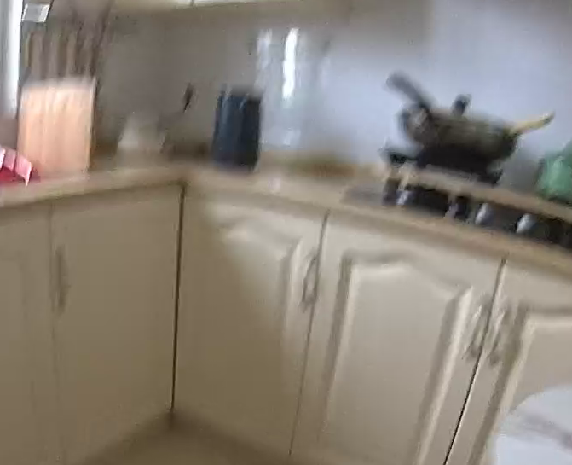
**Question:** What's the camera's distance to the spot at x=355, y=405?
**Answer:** 1.12 meters

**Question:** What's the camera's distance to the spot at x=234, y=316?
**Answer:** 1.24 meters

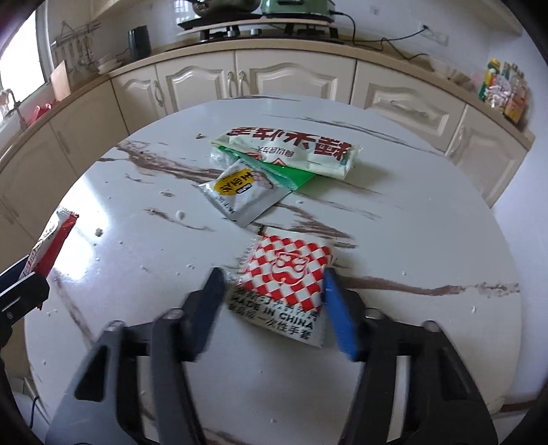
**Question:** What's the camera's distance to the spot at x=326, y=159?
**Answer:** 0.17 meters

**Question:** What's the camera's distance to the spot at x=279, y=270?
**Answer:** 0.12 meters

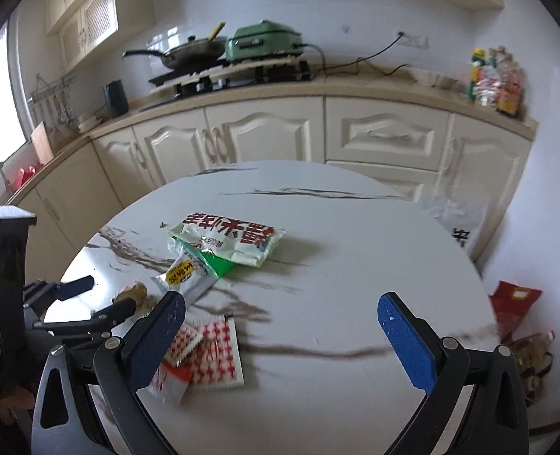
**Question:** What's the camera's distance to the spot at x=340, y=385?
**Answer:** 0.14 meters

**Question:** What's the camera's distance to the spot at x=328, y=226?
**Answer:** 0.26 meters

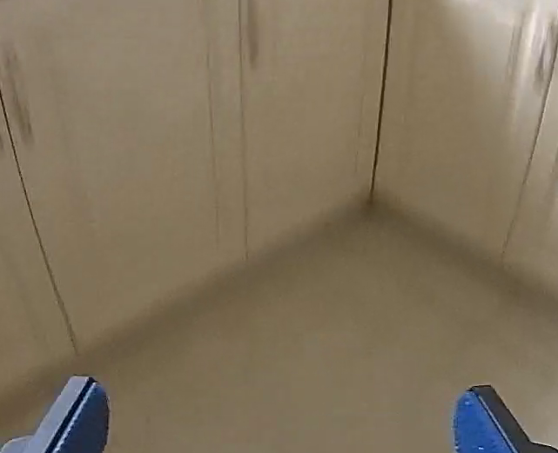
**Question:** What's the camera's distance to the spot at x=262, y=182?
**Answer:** 1.11 meters

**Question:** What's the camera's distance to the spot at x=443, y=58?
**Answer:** 1.09 meters

